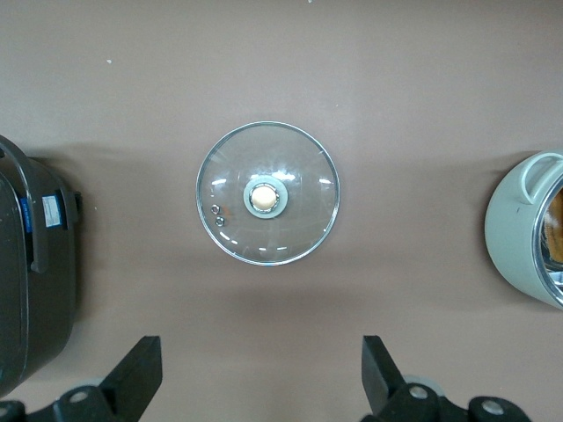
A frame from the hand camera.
Give an estimate of the distance between the lid @ [268, 205] and the spot at [173, 107]. Report lengths in centimetres. Digits only. 23.2
What's the camera's distance to the lid @ [268, 205], in centimetres? Digits only. 51.8
Compare the spot at [291, 332] with the spot at [511, 256]: which one is closer to the camera? spot at [511, 256]
